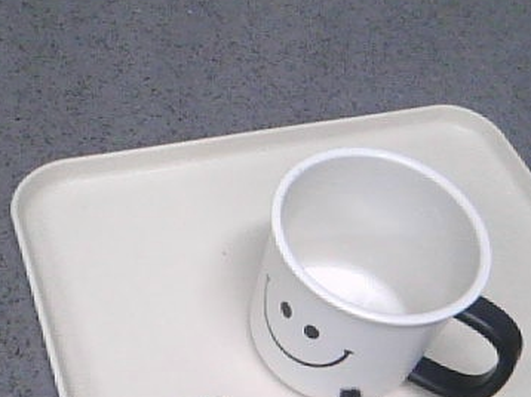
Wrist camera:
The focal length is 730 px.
What's the actual width across the mug?

3.7 inches

How far from the camera would you say the mug is?

14.0 inches

